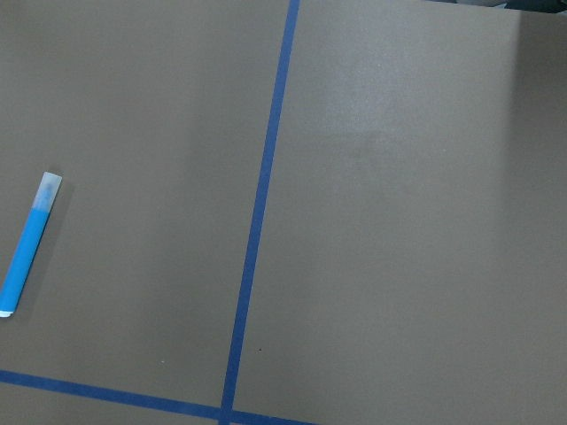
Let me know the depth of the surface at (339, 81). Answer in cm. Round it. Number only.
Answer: 39
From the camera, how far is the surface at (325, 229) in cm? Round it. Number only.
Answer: 37
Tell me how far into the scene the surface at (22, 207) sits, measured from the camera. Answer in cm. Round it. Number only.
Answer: 38
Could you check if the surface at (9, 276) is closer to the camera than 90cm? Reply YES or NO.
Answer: YES
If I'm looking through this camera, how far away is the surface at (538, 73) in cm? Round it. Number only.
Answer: 38
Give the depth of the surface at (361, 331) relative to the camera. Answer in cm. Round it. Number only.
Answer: 35
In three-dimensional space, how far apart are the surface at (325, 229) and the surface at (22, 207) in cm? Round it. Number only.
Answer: 28
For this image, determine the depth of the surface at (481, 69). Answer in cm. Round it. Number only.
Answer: 38
